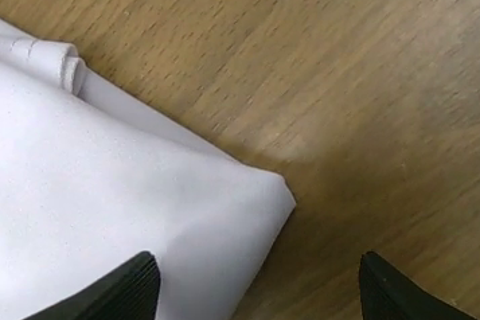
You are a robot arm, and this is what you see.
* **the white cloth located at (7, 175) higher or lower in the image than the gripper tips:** Higher.
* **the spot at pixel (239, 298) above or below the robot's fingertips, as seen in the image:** Below.
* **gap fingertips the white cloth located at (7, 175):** 80 mm.
